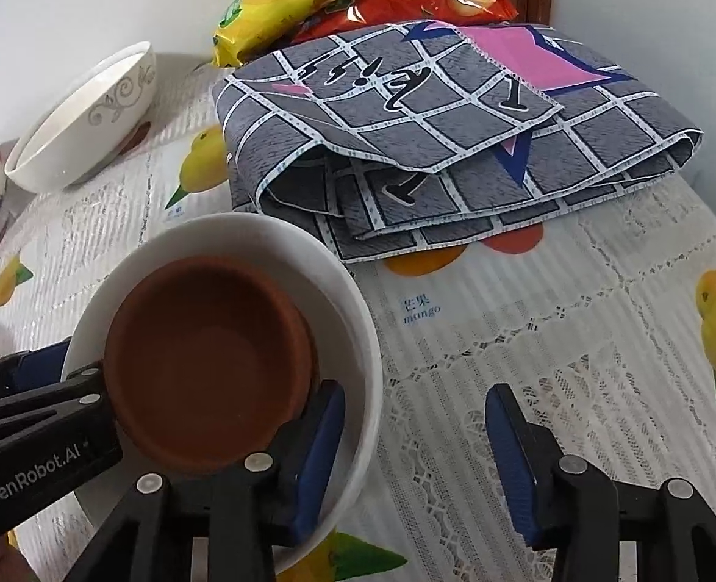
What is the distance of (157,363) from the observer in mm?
116

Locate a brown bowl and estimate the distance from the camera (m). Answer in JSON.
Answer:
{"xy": [204, 362], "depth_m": 0.123}

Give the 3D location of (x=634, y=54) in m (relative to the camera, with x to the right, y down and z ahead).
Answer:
(0.287, -0.265, 0.265)

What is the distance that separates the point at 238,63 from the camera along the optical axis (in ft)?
0.997

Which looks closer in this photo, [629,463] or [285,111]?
[629,463]

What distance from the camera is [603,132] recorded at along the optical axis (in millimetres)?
158

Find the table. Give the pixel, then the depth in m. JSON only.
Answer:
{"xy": [589, 344], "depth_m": 0.140}

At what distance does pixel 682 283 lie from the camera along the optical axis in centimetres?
14.2

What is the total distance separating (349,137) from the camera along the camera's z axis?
0.157 meters

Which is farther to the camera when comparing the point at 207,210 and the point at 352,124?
the point at 207,210

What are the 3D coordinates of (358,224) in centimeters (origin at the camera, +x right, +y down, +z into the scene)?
(0.0, -2.9, 16.0)

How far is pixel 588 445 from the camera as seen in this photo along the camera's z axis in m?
0.120

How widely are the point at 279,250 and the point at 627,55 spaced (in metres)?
0.429

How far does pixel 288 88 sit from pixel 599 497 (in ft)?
0.795

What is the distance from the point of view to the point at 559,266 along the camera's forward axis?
16.0 centimetres

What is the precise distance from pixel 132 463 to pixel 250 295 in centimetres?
7.8

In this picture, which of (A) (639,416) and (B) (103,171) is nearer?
(A) (639,416)

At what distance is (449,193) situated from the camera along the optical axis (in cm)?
16.7

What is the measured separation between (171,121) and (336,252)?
0.263 meters
